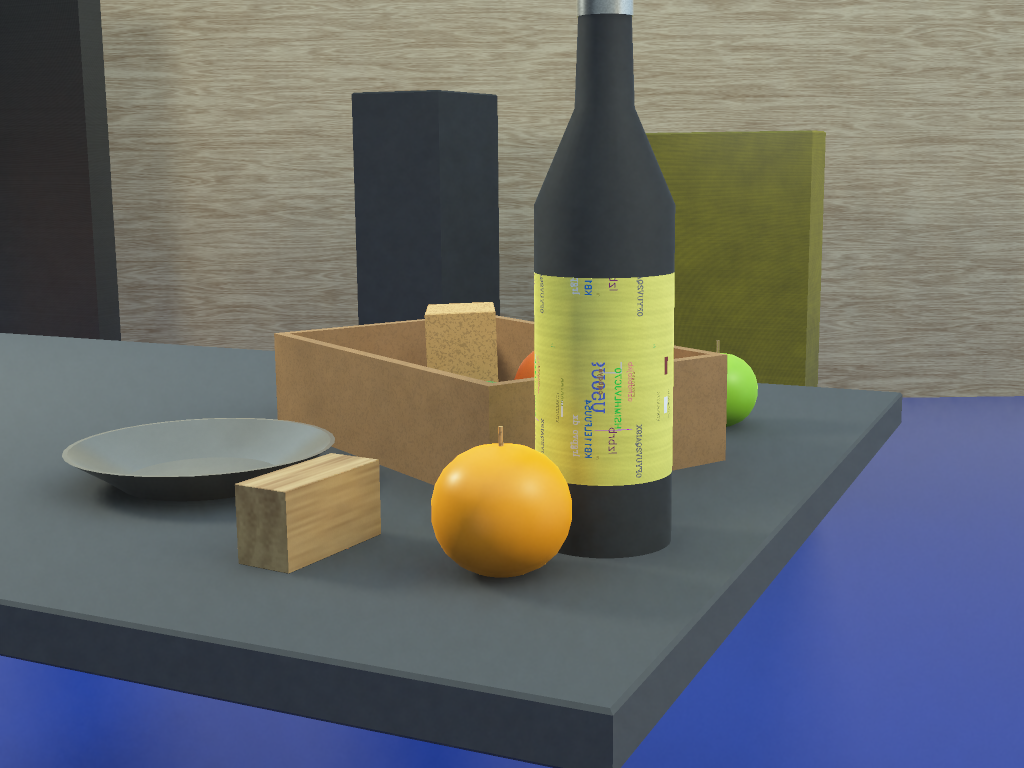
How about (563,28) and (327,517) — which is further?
(563,28)

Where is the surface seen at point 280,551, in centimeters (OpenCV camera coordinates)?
(-12.0, 8.7, 68.0)

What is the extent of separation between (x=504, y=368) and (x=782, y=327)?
2044mm

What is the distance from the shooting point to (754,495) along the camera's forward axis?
0.82 m

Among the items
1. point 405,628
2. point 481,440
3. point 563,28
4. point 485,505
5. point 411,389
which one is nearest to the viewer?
point 405,628

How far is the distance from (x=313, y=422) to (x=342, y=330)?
98 millimetres

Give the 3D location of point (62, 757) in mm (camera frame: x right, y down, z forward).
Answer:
(-641, 533, 1869)

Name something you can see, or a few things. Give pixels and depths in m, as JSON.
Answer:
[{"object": "box", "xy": [462, 339], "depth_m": 0.920}, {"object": "block", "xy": [307, 512], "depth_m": 0.689}]

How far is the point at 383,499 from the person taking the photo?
82.3 cm

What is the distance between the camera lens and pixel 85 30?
334.6 centimetres

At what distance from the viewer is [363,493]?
0.73m

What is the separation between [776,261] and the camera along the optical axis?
119.44 inches

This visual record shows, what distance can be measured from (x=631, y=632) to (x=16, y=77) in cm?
328.4

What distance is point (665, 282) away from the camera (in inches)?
27.17

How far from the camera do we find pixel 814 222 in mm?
3031

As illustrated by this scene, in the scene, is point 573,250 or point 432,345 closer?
point 573,250

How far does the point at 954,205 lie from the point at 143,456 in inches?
154.75

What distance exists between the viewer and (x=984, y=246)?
440.2cm
